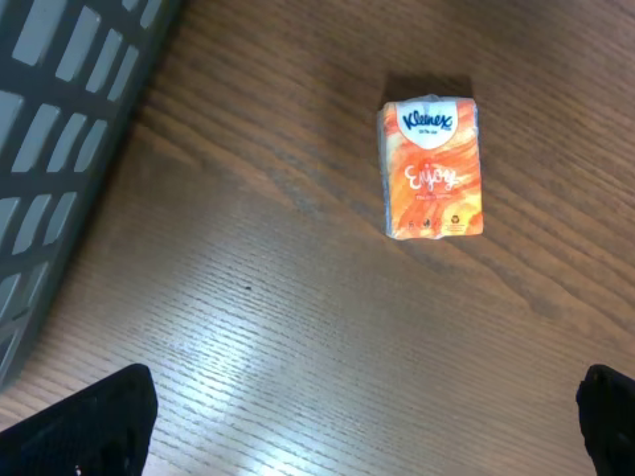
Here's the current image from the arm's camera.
**Question:** What's the left-right and up-down distance between where the gripper is pointing and the crinkled packet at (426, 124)?
**Answer:** right by 3.4 cm, up by 2.6 cm

**Question:** how far forward must the claw go to be level with the crinkled packet
**Answer:** 16.4 cm

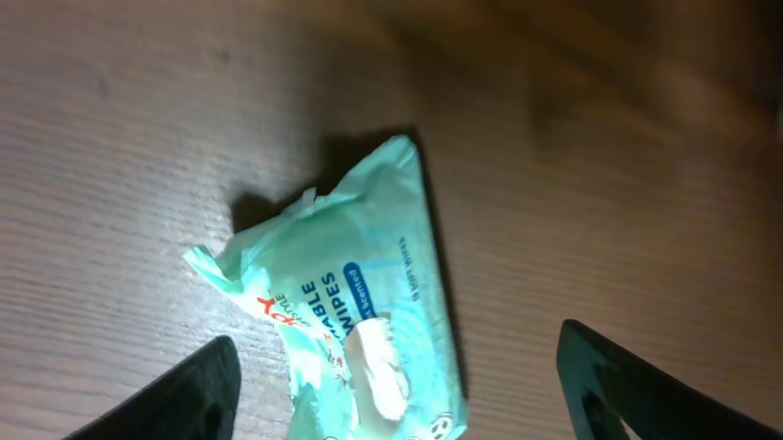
**Question:** What's the left-right and up-down distance between where the gripper is pointing and the green packet?
**Answer:** left by 1.6 cm, up by 1.0 cm

**Question:** how far forward must the claw go to be level with the green packet
**Answer:** 2.4 cm

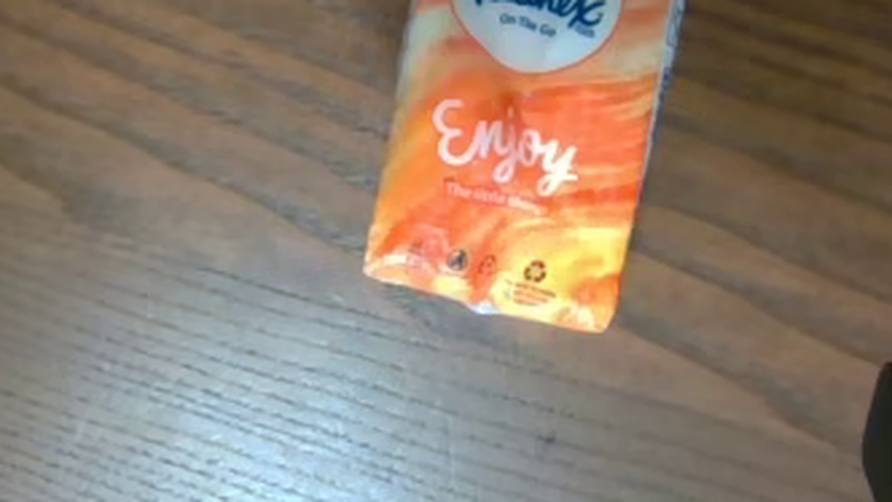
**Question:** What's the left-right and up-down distance between where the gripper is pointing and the crinkled packet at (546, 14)?
**Answer:** right by 2.9 cm, up by 2.3 cm

**Question:** how far forward must the claw go to be level with the crinkled packet
**Answer:** 9.7 cm

